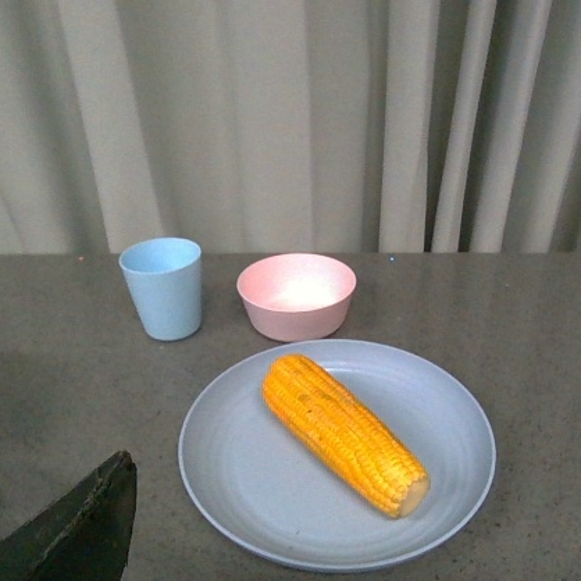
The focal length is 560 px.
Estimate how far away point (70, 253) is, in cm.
72.8
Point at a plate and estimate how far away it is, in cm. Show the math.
Location: (253, 480)
Opposite edges: (179, 455), (495, 455)
Size in the image = 495 − 179 = 316 px
True size ≈ 21.6 cm
Depth = focal length × true size / size in the image = 560 × 21.6 / 316 = 38.3 cm
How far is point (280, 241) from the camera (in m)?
0.708
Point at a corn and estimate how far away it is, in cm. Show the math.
Location: (324, 416)
Opposite edges: (321, 459), (369, 408)
Size in the image = √((369 − 321)² + (459 − 408)²) = 70 px
True size ≈ 4.8 cm
Depth = focal length × true size / size in the image = 560 × 4.8 / 70 = 38.4 cm
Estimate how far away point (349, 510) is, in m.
0.367
